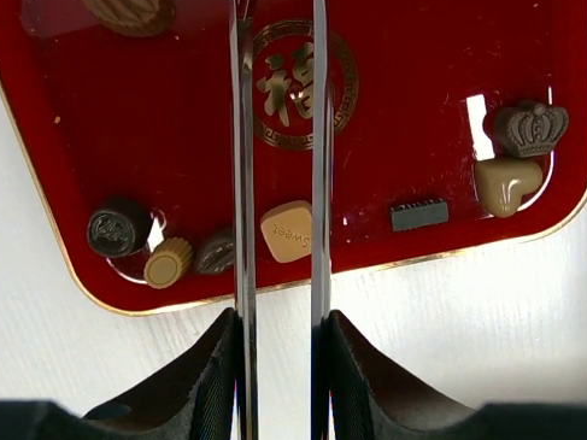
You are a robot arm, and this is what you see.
<question>Please report the distance between the lens and the cream heart near 504,180.</question>
<answer>20.8 centimetres</answer>
<question>Next, the distance between the cream heart near 504,180 and the tan square near 287,224.</question>
<answer>9.8 centimetres</answer>
<question>How far should the jaws open to grab the tan square near 287,224?</question>
<answer>2.2 centimetres</answer>
